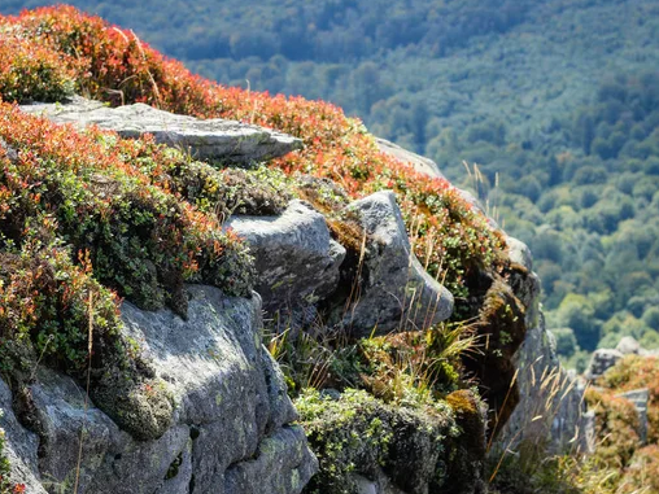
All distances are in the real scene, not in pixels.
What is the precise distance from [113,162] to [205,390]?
2.21 metres

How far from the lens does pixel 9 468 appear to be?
13.9 feet

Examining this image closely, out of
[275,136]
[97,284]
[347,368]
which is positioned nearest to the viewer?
[97,284]

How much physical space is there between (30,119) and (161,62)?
6.20 meters

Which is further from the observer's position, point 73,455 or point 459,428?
point 459,428

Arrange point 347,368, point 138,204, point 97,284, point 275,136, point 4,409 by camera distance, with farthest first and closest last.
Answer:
point 275,136, point 347,368, point 138,204, point 97,284, point 4,409

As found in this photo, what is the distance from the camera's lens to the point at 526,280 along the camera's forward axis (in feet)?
41.0

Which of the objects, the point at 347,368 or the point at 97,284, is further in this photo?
the point at 347,368

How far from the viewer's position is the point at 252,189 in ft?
27.8

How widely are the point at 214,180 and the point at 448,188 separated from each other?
5.14m

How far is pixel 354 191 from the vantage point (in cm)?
1149

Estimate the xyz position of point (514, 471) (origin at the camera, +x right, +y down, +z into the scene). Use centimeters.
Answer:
(228, 277, 1083)

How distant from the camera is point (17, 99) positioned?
393 inches

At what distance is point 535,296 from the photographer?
42.2 ft

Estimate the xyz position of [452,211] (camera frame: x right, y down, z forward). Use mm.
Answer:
(1719, -491, 12296)

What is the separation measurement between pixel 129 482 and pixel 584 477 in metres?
8.20

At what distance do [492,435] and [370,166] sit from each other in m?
4.17

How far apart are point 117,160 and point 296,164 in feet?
15.5

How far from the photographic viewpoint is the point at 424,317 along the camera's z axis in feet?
31.1

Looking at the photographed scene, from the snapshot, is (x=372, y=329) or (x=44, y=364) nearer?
(x=44, y=364)

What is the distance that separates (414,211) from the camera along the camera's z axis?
11562mm

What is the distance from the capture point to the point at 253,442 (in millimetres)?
6438

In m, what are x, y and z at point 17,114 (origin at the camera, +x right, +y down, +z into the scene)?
(-2.57, -1.09, 7.18)
